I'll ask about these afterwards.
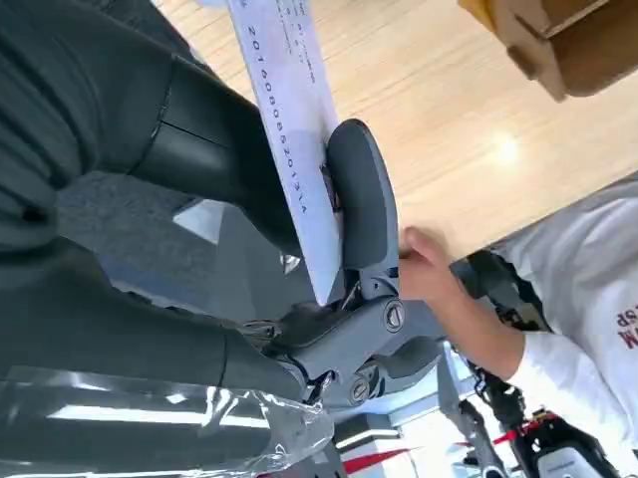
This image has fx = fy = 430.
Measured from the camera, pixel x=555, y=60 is 17.7cm away.
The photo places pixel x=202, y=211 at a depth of 147.6cm.
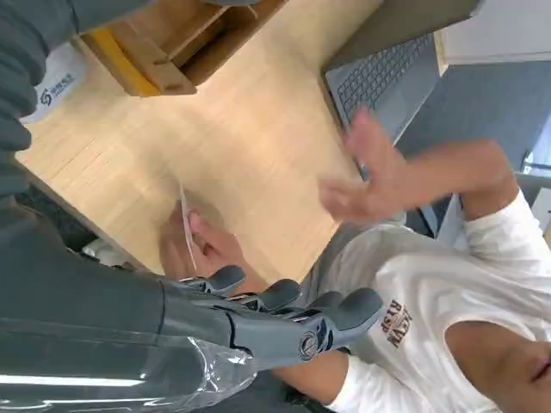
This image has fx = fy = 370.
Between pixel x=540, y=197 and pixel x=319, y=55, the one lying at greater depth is pixel x=540, y=197.
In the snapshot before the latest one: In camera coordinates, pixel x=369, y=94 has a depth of 32.8cm.
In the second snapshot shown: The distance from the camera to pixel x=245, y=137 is 53.3cm.
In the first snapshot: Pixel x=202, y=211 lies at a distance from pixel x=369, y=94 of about 122.3cm.
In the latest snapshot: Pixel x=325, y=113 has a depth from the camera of 64.0cm.
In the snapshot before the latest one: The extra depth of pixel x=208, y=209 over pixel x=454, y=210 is 97.7cm.
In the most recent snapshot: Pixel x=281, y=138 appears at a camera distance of 58.0cm.
